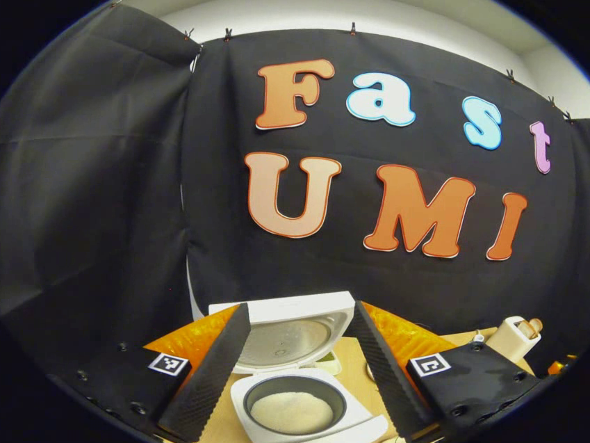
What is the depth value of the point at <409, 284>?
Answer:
0.66 metres
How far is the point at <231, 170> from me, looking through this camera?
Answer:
0.75 metres
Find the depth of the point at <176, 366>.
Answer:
0.06 metres
